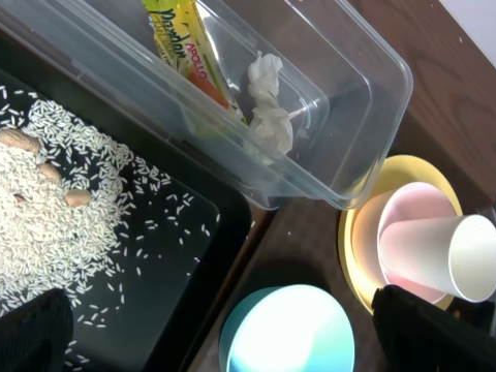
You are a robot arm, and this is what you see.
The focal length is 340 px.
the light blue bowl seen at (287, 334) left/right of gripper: right
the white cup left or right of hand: right
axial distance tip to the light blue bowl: 14.4 cm
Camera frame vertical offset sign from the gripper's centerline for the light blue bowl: down
